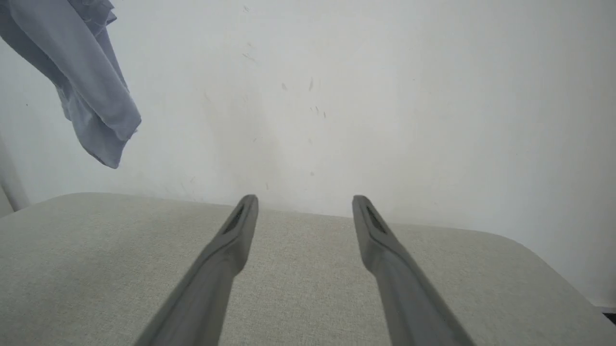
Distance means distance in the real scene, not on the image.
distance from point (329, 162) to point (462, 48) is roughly 0.367 m
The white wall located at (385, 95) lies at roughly 0.525 m from the camera.
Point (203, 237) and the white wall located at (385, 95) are 0.464 m apart.
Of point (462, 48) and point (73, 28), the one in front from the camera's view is point (73, 28).
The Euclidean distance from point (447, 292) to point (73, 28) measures 0.515 m.
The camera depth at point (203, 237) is 0.390 m.
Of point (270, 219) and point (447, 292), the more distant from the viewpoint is point (270, 219).
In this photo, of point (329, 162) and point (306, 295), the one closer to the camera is point (306, 295).
